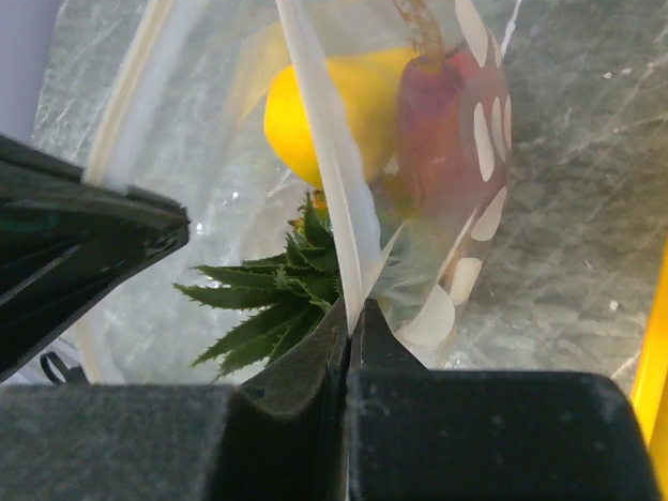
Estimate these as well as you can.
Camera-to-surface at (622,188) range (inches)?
Roughly 10.7 inches

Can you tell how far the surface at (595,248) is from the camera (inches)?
Roughly 11.0 inches

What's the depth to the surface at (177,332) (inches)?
Roughly 17.7 inches

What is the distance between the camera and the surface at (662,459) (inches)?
Roughly 10.1 inches

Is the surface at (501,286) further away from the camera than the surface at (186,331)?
No

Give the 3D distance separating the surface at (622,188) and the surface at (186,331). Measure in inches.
Roughly 14.8 inches

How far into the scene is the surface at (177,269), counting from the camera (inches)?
Roughly 17.8 inches

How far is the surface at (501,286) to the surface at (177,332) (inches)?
Roughly 11.9 inches

